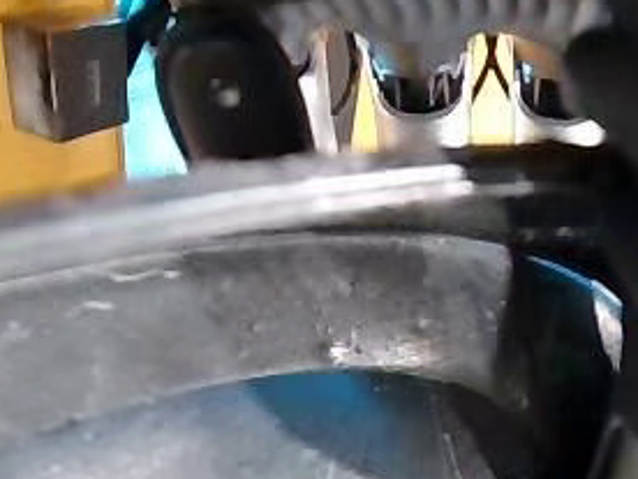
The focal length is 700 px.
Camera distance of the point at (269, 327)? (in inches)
3.0 inches.
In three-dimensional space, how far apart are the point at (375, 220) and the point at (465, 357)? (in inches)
0.8 inches.
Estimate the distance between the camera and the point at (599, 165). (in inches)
2.6 inches.
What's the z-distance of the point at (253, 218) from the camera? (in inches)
2.6 inches.
